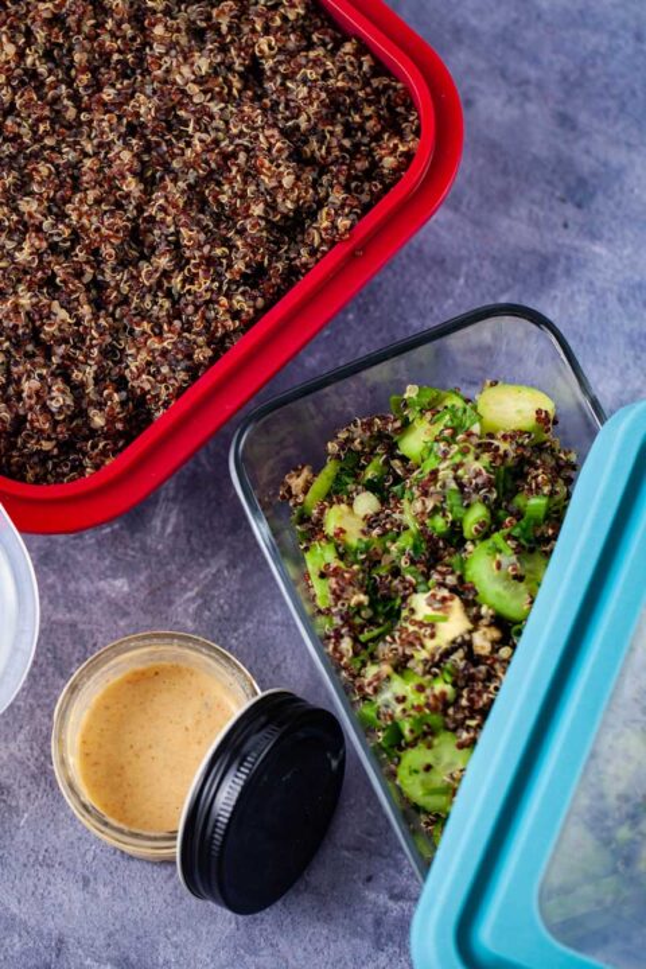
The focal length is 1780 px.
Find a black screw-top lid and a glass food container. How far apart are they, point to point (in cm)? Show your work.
Black screw-top lid: at (261, 804), depth: about 56.2 cm
Glass food container: at (372, 392), depth: about 57.7 cm
Difference across the image: about 13.6 cm
Depth difference = 57.7 - 56.2 = 1.5 cm
Distance = sqrt(difference across the image^2 + depth difference^2) = sqrt(13.6^2 + 1.5^2) = 13.7 cm
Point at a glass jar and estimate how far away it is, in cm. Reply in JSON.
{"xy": [97, 684], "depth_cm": 60.1}
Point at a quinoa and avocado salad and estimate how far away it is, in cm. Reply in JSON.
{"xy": [431, 567], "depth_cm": 53.4}
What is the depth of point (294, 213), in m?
0.569
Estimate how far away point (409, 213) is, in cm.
57.1
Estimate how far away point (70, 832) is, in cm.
60.9
